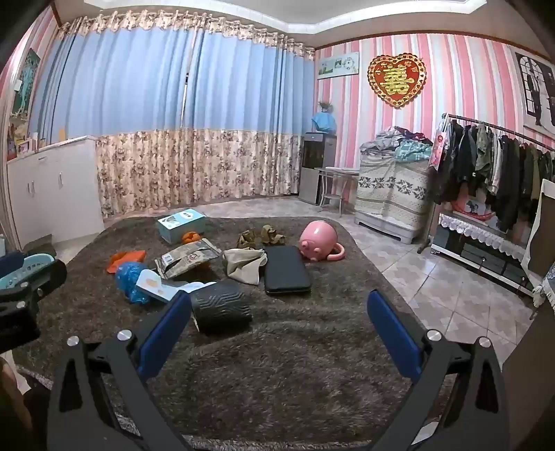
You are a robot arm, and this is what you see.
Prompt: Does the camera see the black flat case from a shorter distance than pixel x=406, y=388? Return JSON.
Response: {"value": false}

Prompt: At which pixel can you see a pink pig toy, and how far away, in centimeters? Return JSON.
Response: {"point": [317, 241], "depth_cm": 45.2}

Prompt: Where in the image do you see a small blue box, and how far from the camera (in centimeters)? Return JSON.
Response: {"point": [180, 220], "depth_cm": 50.6}

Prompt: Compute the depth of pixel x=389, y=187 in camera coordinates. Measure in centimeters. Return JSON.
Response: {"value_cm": 191.1}

